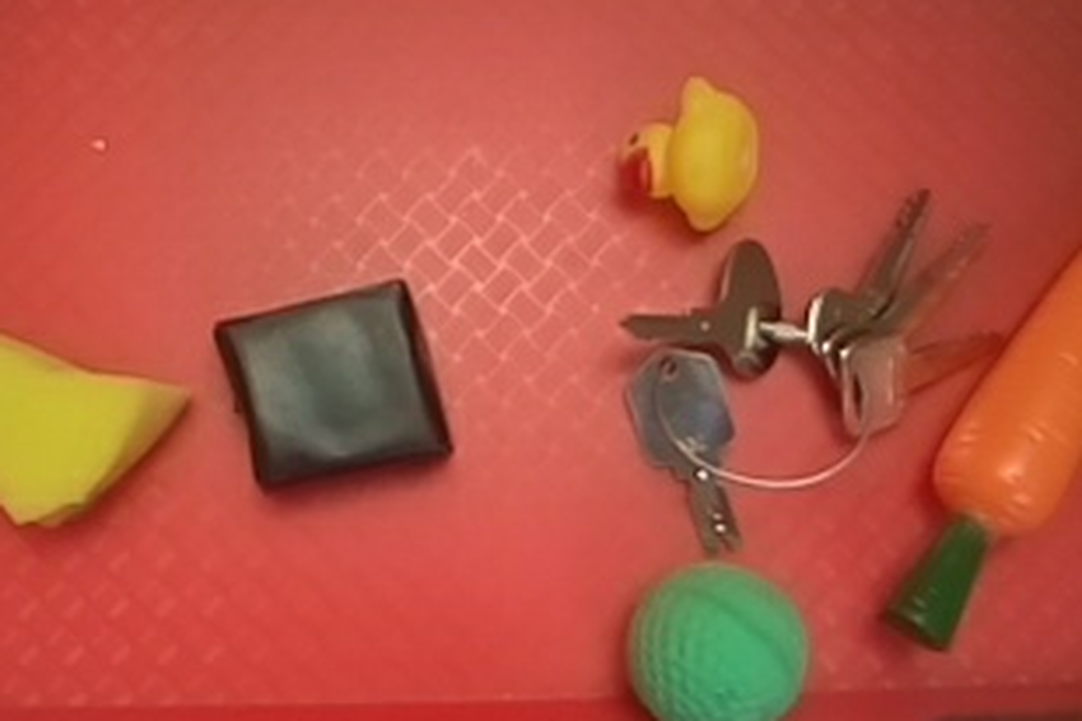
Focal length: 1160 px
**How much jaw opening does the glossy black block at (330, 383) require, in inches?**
1.9 in

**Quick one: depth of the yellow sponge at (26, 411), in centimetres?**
28.6 cm

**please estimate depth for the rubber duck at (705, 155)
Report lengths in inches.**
11.5 in

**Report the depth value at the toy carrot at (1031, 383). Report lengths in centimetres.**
29.1 cm

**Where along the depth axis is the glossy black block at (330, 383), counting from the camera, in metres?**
0.289 m

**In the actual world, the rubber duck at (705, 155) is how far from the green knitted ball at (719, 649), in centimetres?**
12.4 cm

